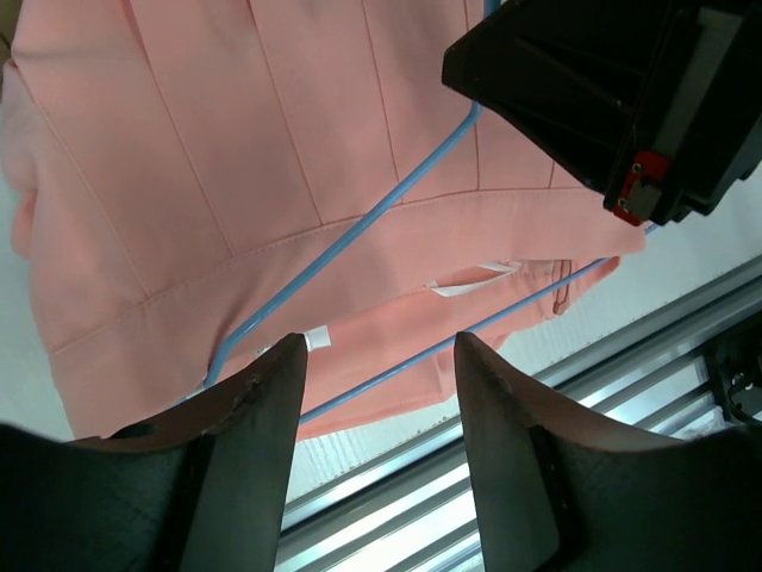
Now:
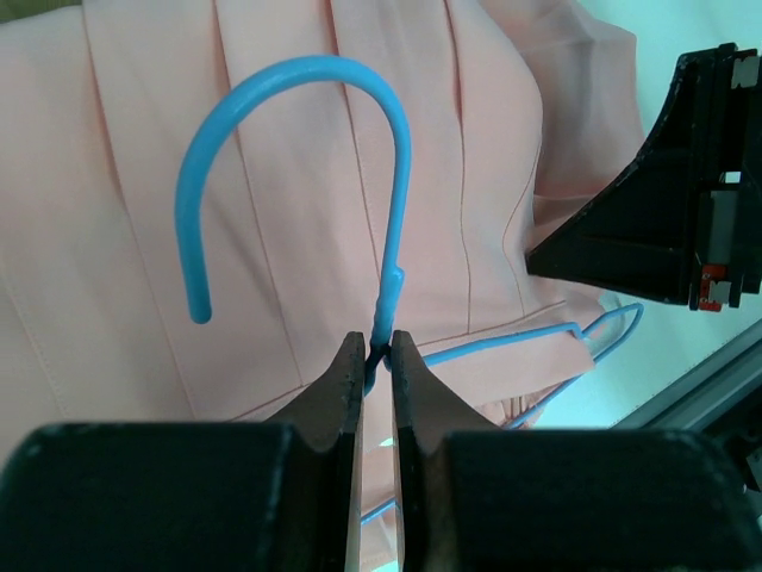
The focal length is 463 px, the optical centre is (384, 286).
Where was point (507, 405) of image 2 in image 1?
[554, 280]
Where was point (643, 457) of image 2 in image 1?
on the gripper
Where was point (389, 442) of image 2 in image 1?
[452, 293]
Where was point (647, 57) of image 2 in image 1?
out of view
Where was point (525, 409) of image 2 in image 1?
[568, 286]
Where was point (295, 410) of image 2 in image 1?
on the gripper
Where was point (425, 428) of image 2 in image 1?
on the gripper
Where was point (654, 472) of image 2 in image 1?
on the gripper
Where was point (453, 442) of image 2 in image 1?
on the gripper
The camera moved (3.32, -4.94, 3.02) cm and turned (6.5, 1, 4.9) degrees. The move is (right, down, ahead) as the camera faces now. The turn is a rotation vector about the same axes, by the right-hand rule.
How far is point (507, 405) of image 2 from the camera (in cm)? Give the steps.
Match in image 1: (554, 280)
Lens distortion: small
Without the rotation = (554, 280) rotated by (-6.5, -1, -4.9) degrees = (547, 318)
Shift in y = 318 - 405 = -87 px
Pixels from centre = 318 - 286 = 32 px
Depth = (focal length * move down - pixels from centre * move ahead) / shift = (463 * (-4.94) - 32 * 3.02) / (-87) = (-2287.22 - 96.64) / (-87) = -2383.86 / (-87) = 27.4 cm
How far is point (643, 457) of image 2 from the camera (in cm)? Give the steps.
Match in image 1: it moves with the camera, so can't triangulate
Estimated depth ~ 3.2 cm
